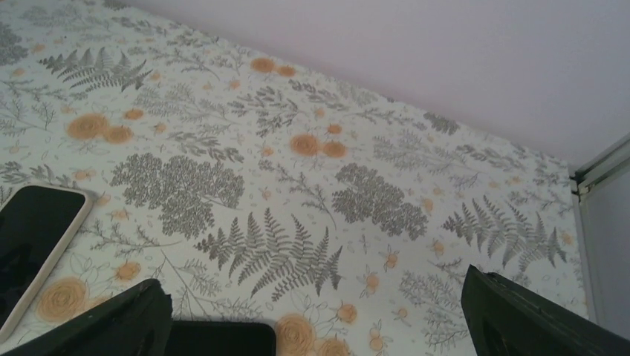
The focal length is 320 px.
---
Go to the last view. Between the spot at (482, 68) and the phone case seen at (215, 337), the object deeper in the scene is the spot at (482, 68).
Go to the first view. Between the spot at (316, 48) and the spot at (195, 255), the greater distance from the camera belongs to the spot at (316, 48).
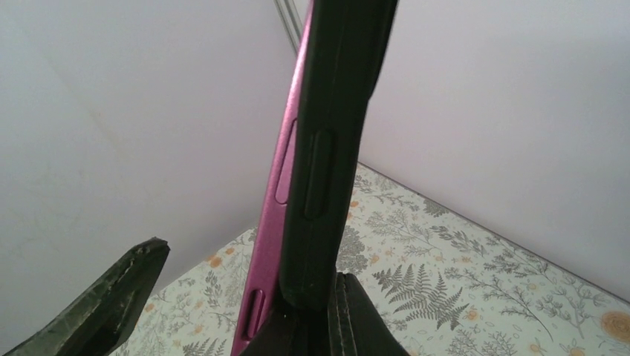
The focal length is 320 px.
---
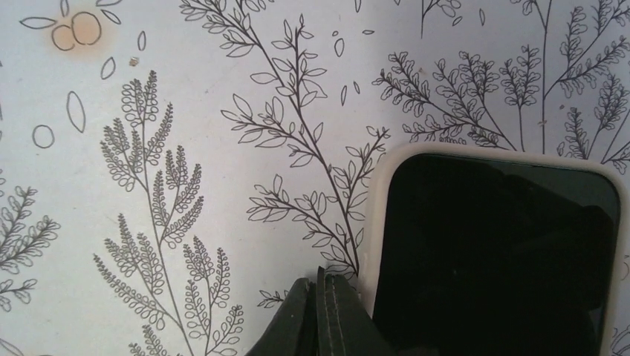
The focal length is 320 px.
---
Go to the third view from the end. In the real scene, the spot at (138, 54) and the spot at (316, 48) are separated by 28.1 centimeters, point to point.
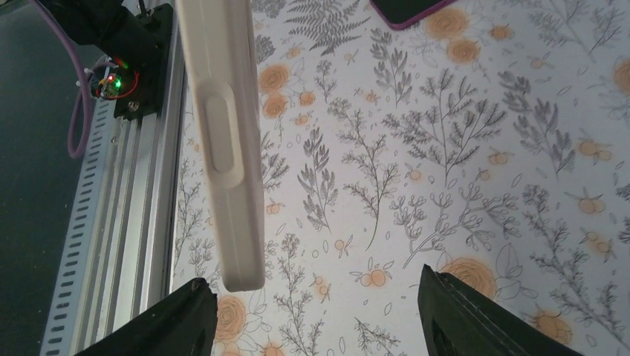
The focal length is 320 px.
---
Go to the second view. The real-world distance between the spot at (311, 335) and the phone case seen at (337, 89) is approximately 5.3 centimeters.
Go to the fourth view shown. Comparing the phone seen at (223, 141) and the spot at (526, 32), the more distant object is the spot at (526, 32).
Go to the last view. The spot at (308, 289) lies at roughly 27.1 centimeters from the camera.
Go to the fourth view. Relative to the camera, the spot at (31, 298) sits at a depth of 35.4 centimeters.
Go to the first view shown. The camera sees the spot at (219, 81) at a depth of 48.5 centimeters.
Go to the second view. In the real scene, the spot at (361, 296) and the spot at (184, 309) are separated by 67.9 centimeters, point to point.
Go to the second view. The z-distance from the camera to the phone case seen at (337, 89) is 5.4 centimeters.
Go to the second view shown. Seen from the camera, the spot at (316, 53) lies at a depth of 5.2 centimeters.
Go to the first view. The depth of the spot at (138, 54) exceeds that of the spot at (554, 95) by 6.7 centimeters.
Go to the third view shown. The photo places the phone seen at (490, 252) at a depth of 8.9 centimeters.
